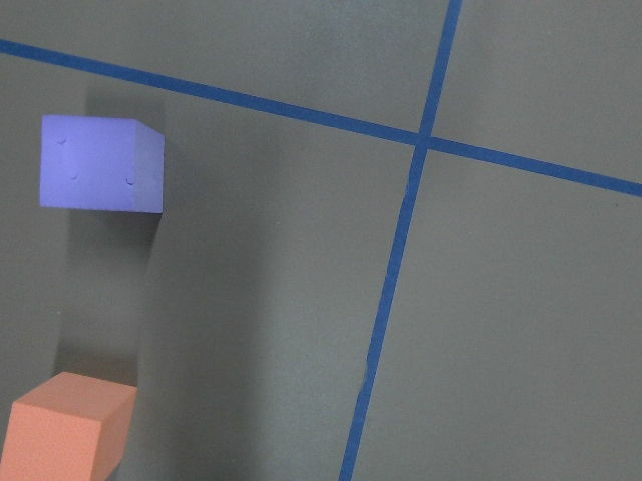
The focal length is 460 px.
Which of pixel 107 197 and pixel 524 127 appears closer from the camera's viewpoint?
pixel 107 197

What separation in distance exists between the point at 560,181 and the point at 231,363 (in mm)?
300

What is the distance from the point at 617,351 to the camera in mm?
375

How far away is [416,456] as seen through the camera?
37.6 centimetres

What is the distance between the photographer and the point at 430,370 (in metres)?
0.373

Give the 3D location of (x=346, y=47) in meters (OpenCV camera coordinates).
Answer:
(0.020, -0.149, 0.361)

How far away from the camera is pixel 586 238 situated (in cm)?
37.1

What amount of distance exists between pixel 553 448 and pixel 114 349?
36.4 cm

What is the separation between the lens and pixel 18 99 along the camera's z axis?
358mm

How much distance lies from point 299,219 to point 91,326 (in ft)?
0.606

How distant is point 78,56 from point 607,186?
42.9 cm

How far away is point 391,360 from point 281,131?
20.2 cm

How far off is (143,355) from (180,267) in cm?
7.6

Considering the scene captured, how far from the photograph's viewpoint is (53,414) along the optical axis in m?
0.305

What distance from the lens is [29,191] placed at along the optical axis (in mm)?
361

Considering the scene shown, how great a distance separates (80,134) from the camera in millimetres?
301

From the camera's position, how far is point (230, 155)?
363 mm

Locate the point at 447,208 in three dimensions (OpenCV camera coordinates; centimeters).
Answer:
(10.1, -2.4, 36.8)

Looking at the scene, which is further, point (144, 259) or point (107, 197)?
point (144, 259)

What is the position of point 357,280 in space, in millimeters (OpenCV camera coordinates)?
(29, 33, 369)

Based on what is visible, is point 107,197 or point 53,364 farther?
point 53,364
